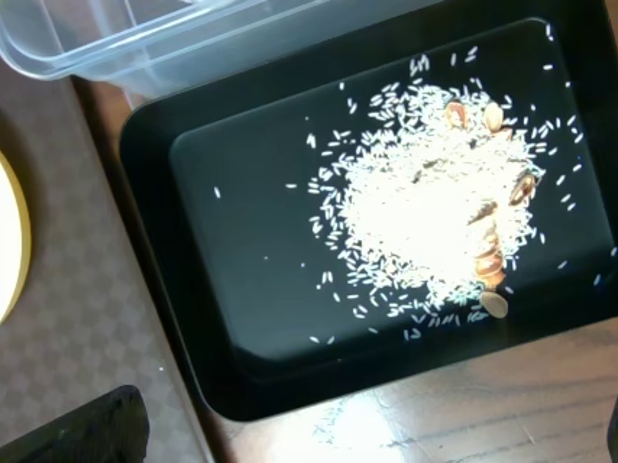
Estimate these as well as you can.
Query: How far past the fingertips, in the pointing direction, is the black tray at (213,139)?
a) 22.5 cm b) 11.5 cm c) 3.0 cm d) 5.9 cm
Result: a)
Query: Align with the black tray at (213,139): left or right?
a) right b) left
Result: b)
